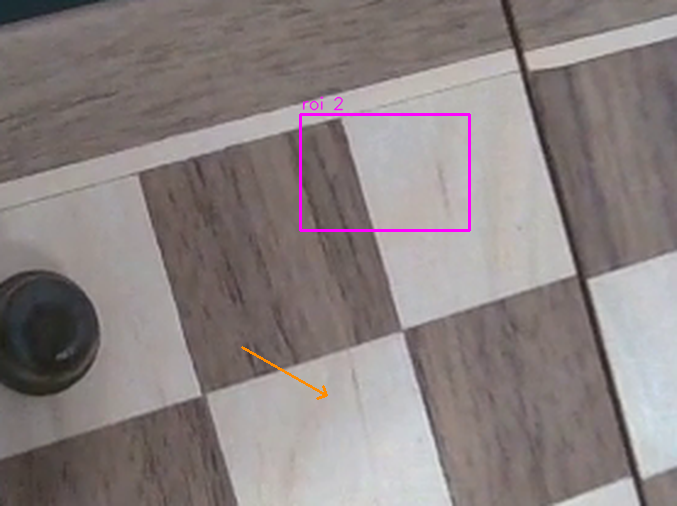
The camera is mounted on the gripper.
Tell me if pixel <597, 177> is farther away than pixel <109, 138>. yes
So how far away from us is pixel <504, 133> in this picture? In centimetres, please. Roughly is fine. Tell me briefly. In this image, the depth of pixel <504, 133> is roughly 15 centimetres.
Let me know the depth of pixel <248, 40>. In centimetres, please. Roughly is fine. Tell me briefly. Pixel <248, 40> has a depth from the camera of 13 centimetres.
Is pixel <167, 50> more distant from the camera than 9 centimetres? yes
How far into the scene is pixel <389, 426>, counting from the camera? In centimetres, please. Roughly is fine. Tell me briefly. The camera is separated from pixel <389, 426> by 13 centimetres.
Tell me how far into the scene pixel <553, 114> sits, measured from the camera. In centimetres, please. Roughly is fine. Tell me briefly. Pixel <553, 114> appears at a camera distance of 15 centimetres.
